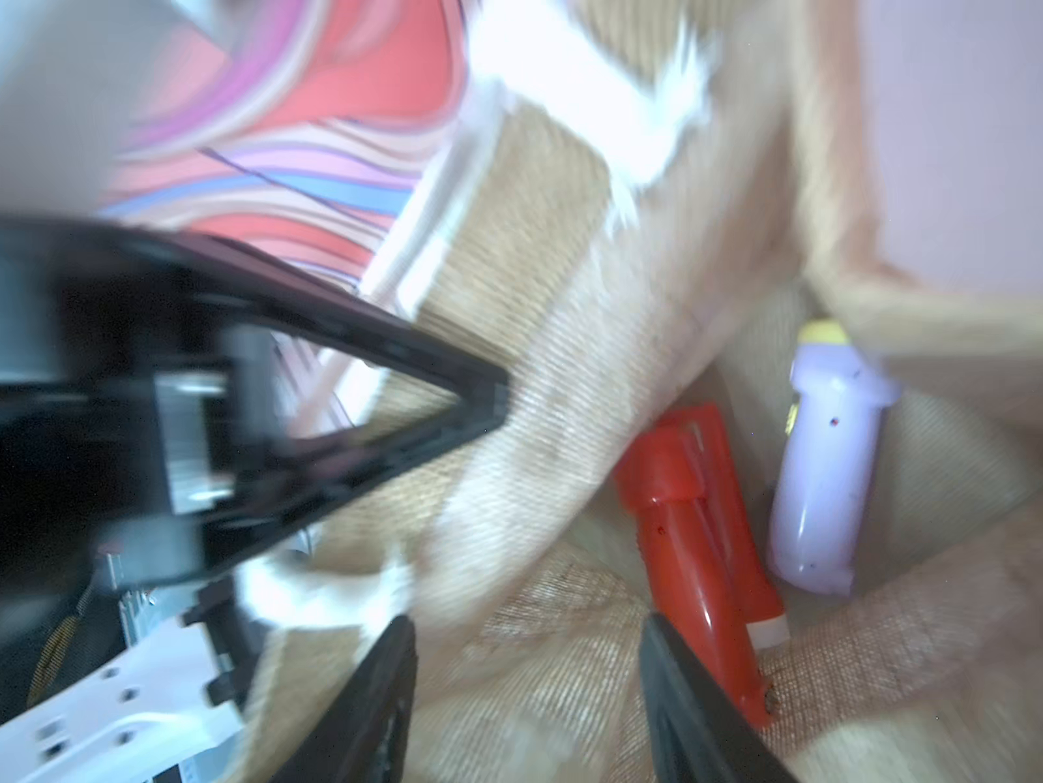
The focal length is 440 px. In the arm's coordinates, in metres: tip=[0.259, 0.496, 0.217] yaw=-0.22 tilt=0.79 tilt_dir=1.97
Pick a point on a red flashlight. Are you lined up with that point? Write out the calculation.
Red flashlight: at (701, 543)
Going straight down, the gripper lands at: (672, 548)
Gap right in the picture ≈ 0.012 m
Gap up in the picture ≈ 0.003 m
Picture right, in the arm's axes = (cos(yaw), sin(yaw)) = (cos(-0.22), sin(-0.22)) = (0.976, -0.218)
Picture up, in the arm's axes = (-sin(yaw), cos(yaw)) = (0.218, 0.976)
Move = gap right * picture right + gap up * picture up = 0.012 * (0.976, -0.218) + 0.003 * (0.218, 0.976) = (0.012, 0.000) m
Target = tip + move = (0.259, 0.496) + (0.012, 0.000) = (0.271, 0.496) m
Length of the move = sqrt(0.012^2 + 0.000^2) = 0.012 m
Lined up (within 0.02 m)? 0.012 < 0.02, so yes
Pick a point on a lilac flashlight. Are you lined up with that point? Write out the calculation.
Lilac flashlight: at (821, 474)
Going straight down, the gripper lands at: (672, 548)
Gap right in the picture ≈ 0.063 m
Gap up in the picture ≈ 0.033 m
Picture right, in the arm's axes = (cos(yaw), sin(yaw)) = (cos(-0.22), sin(-0.22)) = (0.976, -0.218)
Picture up, in the arm's axes = (-sin(yaw), cos(yaw)) = (0.218, 0.976)
Move = gap right * picture right + gap up * picture up = 0.063 * (0.976, -0.218) + 0.033 * (0.218, 0.976) = (0.069, 0.018) m
Target = tip + move = (0.259, 0.496) + (0.069, 0.018) = (0.328, 0.514) m
Length of the move = sqrt(0.069^2 + 0.018^2) = 0.071 m
Lined up (within 0.02 m)? 0.071 >= 0.02, so no
